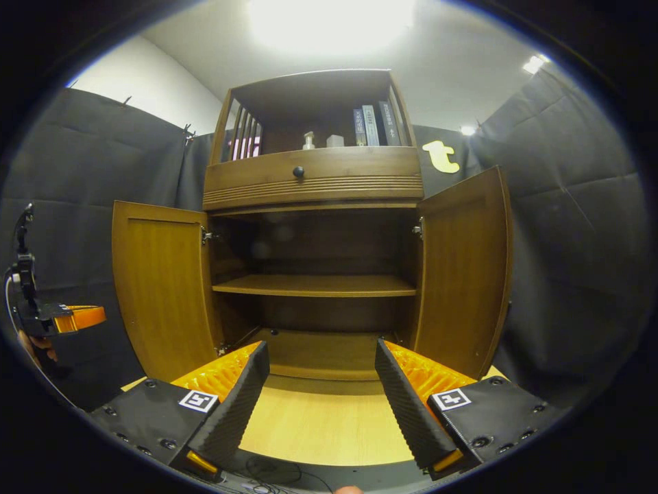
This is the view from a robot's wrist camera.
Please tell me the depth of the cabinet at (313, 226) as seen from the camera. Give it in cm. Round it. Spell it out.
ninety-one centimetres
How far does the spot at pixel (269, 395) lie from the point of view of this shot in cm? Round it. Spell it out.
fifty-one centimetres
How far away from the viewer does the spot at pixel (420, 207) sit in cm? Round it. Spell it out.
forty-six centimetres
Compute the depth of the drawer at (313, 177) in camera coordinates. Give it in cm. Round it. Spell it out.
fifty centimetres
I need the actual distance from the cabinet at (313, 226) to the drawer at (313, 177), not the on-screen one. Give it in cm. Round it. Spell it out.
forty-two centimetres
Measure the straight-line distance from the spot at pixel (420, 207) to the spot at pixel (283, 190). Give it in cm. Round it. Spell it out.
thirty-two centimetres
